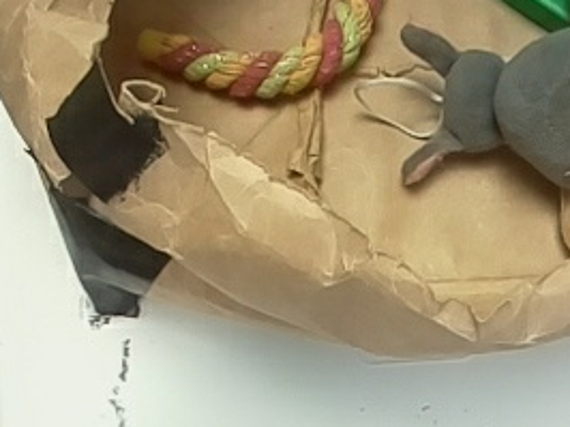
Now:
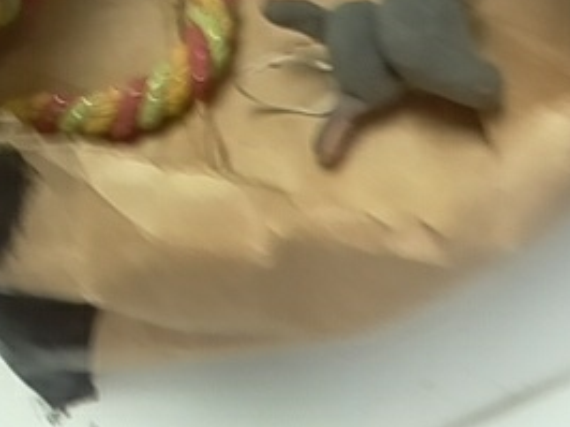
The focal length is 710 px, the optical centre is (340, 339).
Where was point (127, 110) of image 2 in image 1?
[250, 76]
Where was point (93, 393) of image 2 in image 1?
[135, 312]
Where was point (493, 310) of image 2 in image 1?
[507, 365]
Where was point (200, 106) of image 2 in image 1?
[316, 94]
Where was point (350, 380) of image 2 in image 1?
[360, 381]
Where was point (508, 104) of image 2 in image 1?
out of view
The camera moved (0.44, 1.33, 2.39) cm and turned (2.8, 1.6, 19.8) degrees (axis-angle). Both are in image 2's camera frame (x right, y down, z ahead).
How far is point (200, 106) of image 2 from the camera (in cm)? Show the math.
Same point in image 1: (316, 94)
Lens distortion: small
With the camera's turn undone = (316, 94) rotated by (-2.8, -1.6, -19.8) degrees = (222, 156)
Disparity in y = 156 - 106 = 50 px
Pixels from centre = 156 - 339 = -183 px
Depth = (focal length × move down - pixels from centre × move ahead) / disparity = (710 × 1.33 - (-183) × 2.39) / 50 = (944.3 - (-437.37)) / 50 = 1381.67 / 50 = 27.6 cm
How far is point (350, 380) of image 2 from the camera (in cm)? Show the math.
Same point in image 1: (360, 381)
Lens distortion: small
With the camera's turn undone = (360, 381) rotated by (-2.8, -1.6, -19.8) degrees = (360, 409)
Disparity in y = 409 - 380 = 29 px
Pixels from centre = 409 - 339 = 70 px
Depth = (focal length × move down - pixels from centre × move ahead) / disparity = (710 × 1.33 - 70 × 2.39) / 29 = (944.3 - 167.3) / 29 = 777 / 29 = 26.8 cm
